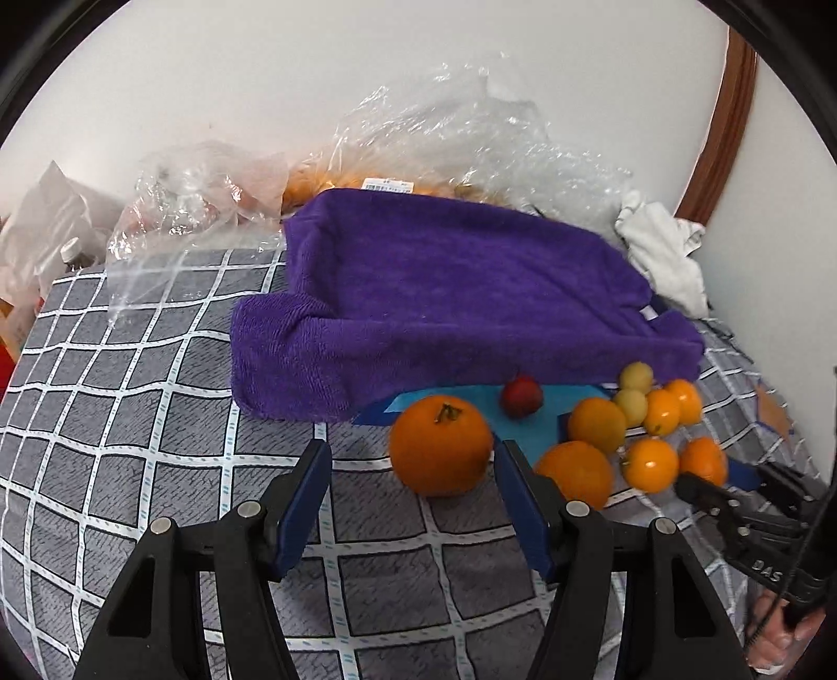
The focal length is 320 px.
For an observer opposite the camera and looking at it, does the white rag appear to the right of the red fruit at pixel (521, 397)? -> No.
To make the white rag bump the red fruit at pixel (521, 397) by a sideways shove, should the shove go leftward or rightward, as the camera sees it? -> Leftward.
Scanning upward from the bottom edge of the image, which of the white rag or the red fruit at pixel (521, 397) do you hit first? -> The red fruit.
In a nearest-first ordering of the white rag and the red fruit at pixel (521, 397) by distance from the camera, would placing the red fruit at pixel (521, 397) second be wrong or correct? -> Wrong.
